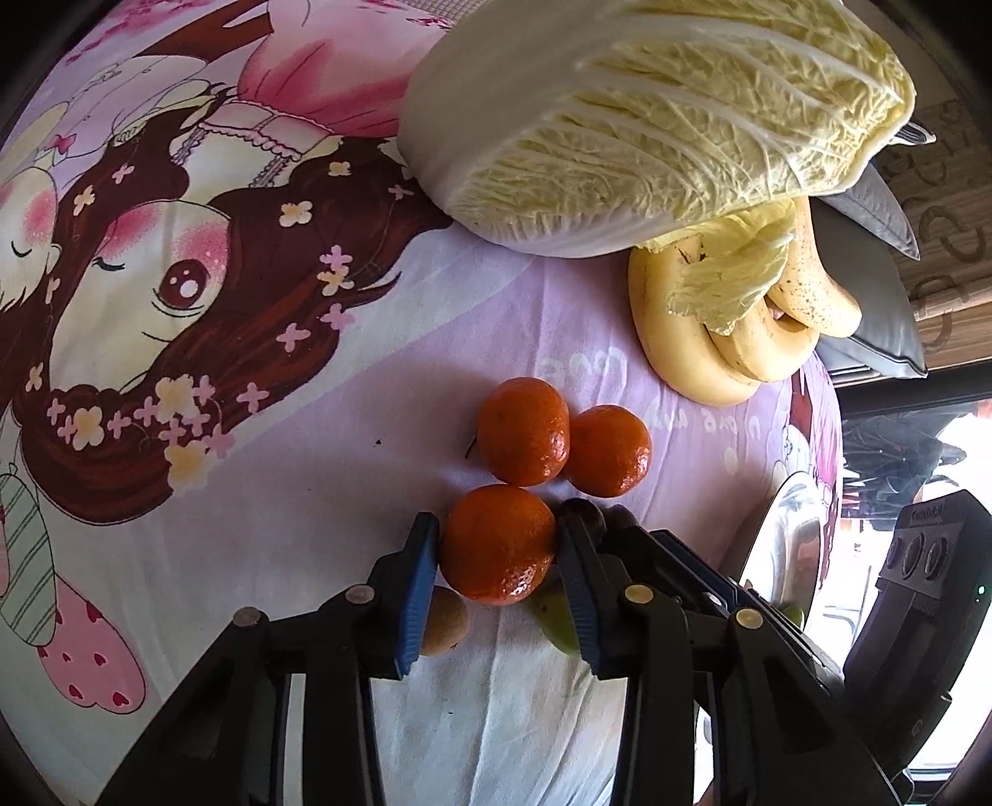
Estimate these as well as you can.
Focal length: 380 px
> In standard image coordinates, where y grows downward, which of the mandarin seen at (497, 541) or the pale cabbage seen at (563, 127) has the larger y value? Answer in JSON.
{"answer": "the mandarin"}
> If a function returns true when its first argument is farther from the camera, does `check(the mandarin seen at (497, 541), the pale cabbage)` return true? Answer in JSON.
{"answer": "yes"}
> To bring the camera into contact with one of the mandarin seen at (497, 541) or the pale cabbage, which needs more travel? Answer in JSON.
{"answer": "the mandarin"}
